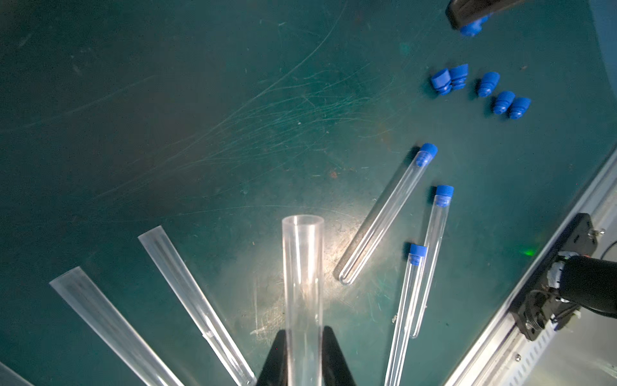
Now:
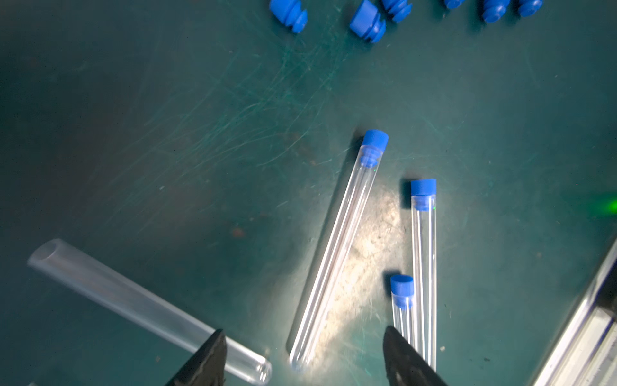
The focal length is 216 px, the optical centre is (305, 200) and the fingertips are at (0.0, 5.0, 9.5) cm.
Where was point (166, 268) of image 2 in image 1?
[282, 179]
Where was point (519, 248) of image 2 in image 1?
[479, 255]
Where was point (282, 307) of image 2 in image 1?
[341, 238]
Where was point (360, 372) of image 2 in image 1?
[375, 305]
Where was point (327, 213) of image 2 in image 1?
[386, 186]
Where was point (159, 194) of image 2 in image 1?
[296, 126]
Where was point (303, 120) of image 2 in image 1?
[391, 121]
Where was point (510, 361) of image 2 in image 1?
[459, 330]
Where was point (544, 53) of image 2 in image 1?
[515, 143]
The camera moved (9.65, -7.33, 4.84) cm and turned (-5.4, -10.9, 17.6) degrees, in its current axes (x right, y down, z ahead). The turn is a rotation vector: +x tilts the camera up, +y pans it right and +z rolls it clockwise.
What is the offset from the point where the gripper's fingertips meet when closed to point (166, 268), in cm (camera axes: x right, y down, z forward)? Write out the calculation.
Match in image 1: (282, 179)
Lens distortion: small
Without the rotation = (282, 179) rotated by (5.4, 10.9, -17.6) degrees = (314, 160)
Parallax in x = 314 − 166 = 148 px
Pixels from centre = 314 − 305 = 9 px
Depth = (focal length × move right − pixels from centre × move ahead) ÷ parallax = (216 × 9.65 − 9 × 4.84) ÷ 148 = (2084.4 − 43.56) ÷ 148 = 2040.84 ÷ 148 = 13.8 cm
Right of the camera ≈ -8.9 cm
Down from the camera ≈ 4.1 cm
Offset = (right, down, depth) − fingertips = (-8.9, 4.1, 13.8) − (0.0, 5.0, 9.5) = (-8.9, -0.9, 4.3) cm
Between the fingers? no
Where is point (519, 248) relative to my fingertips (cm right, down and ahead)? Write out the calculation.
Match in image 1: (479, 255)
Lens distortion: small
Without the rotation = (479, 255) rotated by (5.4, 10.9, -17.6) degrees = (565, 170)
Parallax in y = 170 − 248 = -78 px
Pixels from centre = 170 − 200 = -30 px
Depth = (focal length × move down − pixels from centre × move ahead) ÷ parallax = (216 × (-7.33) − (-30) × 4.84) ÷ (-78) = (-1583.28 − (-145.2)) ÷ (-78) = -1438.08 ÷ (-78) = 18.4 cm
Right of the camera ≈ 18.3 cm
Down from the camera ≈ 3.9 cm
Offset = (right, down, depth) − fingertips = (18.3, 3.9, 18.4) − (0.0, 5.0, 9.5) = (18.3, -1.1, 8.9) cm
Between the fingers? no
